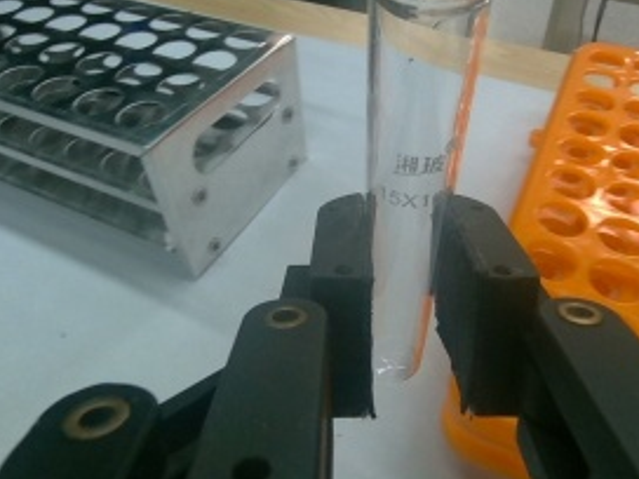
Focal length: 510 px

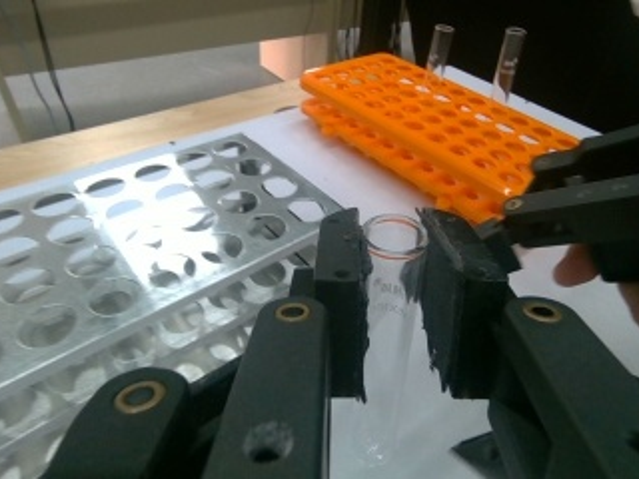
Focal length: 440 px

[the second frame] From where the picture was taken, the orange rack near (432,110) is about 14.5 inches away.
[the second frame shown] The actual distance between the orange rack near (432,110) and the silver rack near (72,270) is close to 11.8 inches.
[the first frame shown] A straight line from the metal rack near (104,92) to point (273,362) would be 7.6 inches long.
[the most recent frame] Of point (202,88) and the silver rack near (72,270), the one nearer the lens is the silver rack near (72,270).
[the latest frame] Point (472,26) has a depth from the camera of 47.4 inches.
